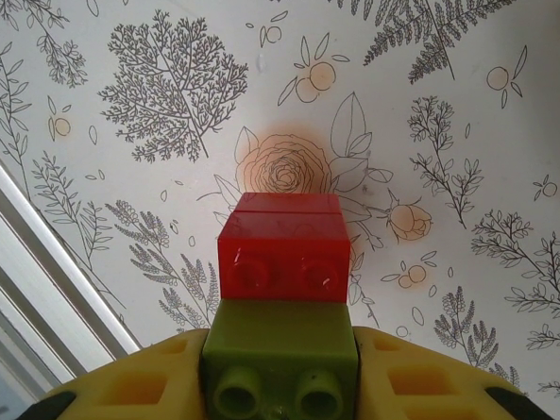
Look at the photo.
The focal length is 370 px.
**Question:** Ranking the point at 276,61 and the dark-green brick at pixel 280,344 by distance from the camera, which comes out farther?
**Answer:** point at 276,61

**Question:** What's the depth to the point at 132,186 (centimeters)? Leave out the unit.
**Answer:** 16.6

**Question:** How far away does the point at 357,375 sit from the point where this was shot (centimeters)? Leave out the unit.
**Answer:** 7.7

**Question:** Range to the red brick at pixel 282,255 (centimeters)? Leave out the unit.
**Answer:** 9.1

**Question:** How far does the point at 374,92 lie from the point of view of this shot (centimeters)? Leave out the unit.
**Answer:** 14.6

**Question:** Give the depth of the point at 262,137 relative to the camera. Report lengths in centimeters. Leave out the unit.
**Answer:** 15.5

**Question:** is the point at 125,30 behind the point at 98,250 depth-wise
**Answer:** No

